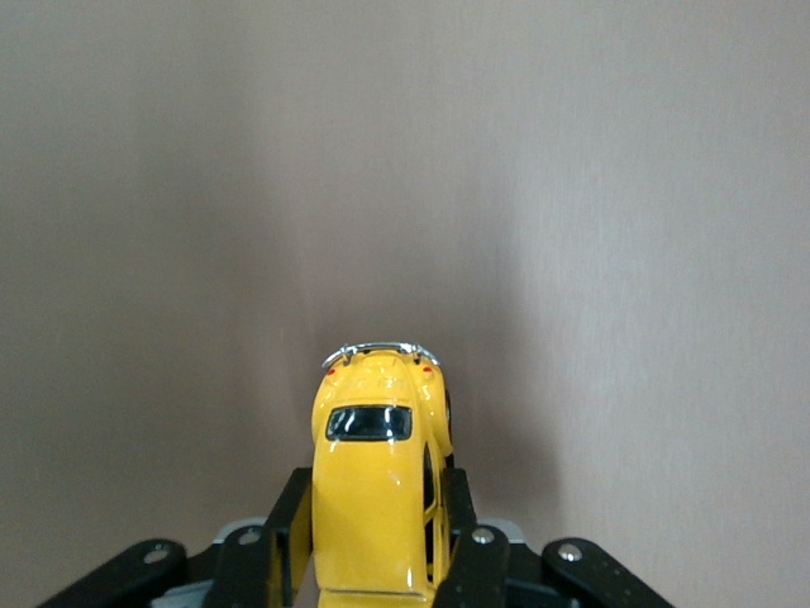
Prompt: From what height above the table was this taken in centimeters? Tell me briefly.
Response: The camera is at 17.2 cm.

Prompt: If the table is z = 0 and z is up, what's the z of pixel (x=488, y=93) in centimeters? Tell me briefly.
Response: It's 0.0 cm up.

